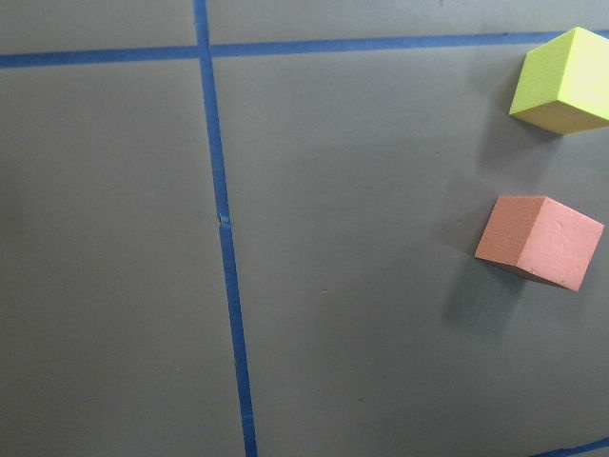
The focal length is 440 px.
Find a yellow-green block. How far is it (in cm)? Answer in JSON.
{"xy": [561, 95], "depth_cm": 34.4}
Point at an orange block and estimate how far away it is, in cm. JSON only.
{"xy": [538, 238], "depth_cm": 34.8}
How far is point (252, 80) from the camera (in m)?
0.361
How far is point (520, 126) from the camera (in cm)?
40.5
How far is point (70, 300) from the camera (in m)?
0.347
